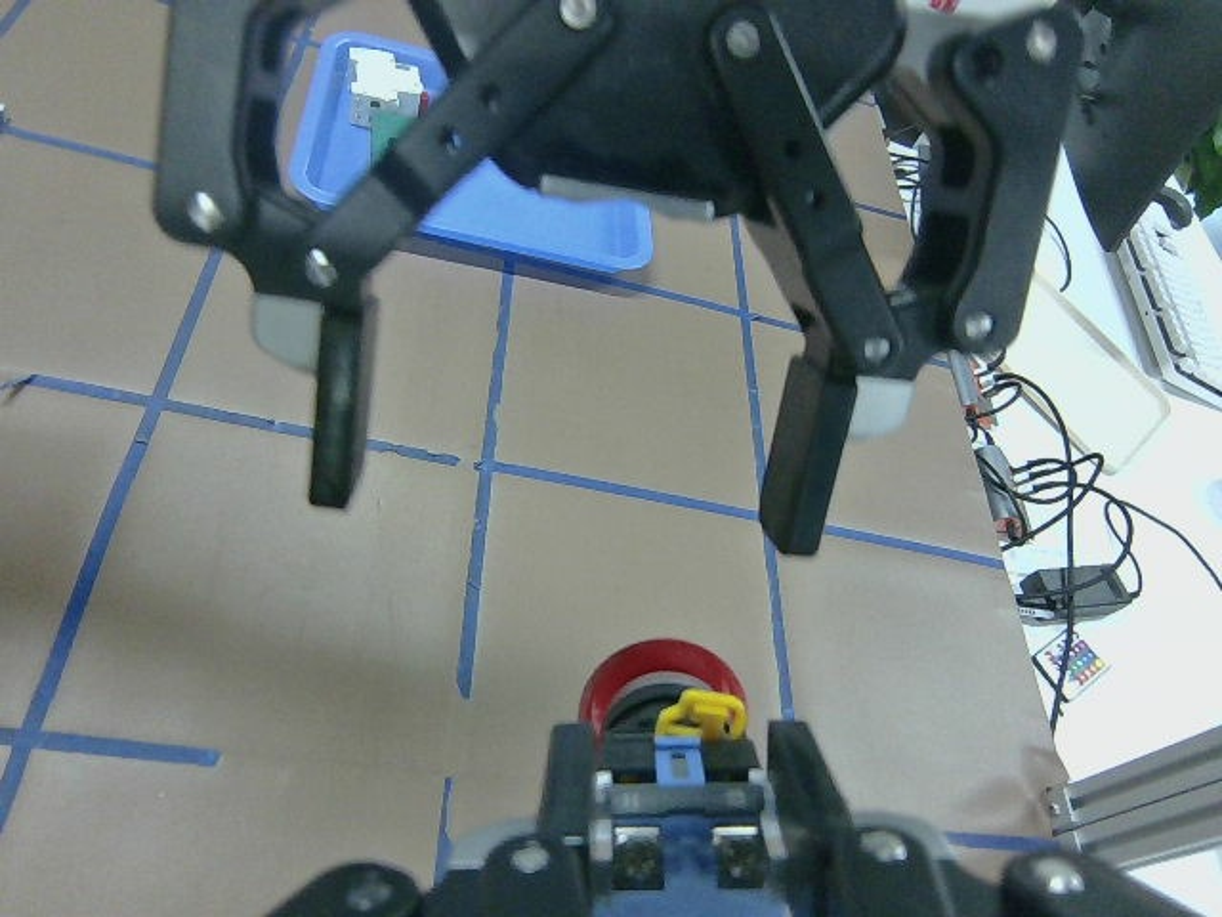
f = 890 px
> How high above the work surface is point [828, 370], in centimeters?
roughly 45.7 cm
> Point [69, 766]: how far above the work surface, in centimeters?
roughly 0.0 cm
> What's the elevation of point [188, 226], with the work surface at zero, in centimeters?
roughly 44.6 cm
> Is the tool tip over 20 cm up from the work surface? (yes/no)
yes
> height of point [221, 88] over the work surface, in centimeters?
roughly 46.7 cm
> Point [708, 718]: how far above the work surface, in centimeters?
roughly 42.3 cm
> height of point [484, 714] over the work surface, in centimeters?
roughly 0.0 cm
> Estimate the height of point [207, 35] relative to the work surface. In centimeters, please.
roughly 47.3 cm
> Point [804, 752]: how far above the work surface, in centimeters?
roughly 44.4 cm
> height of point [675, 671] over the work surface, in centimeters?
roughly 39.2 cm
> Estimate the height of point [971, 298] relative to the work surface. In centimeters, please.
roughly 47.5 cm
